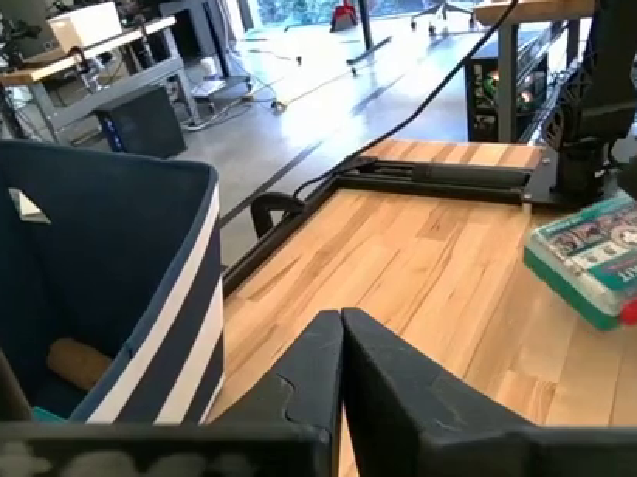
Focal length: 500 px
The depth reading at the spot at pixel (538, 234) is 0.533 m.
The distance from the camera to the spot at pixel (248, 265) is 0.712 m.
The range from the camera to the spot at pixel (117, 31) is 3.445 m.
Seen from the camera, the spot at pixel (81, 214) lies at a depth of 0.472 m.
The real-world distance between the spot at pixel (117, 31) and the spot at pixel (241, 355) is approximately 3.532 m.
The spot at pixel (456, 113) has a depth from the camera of 3.319 m.
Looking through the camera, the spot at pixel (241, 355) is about 0.577 m away.
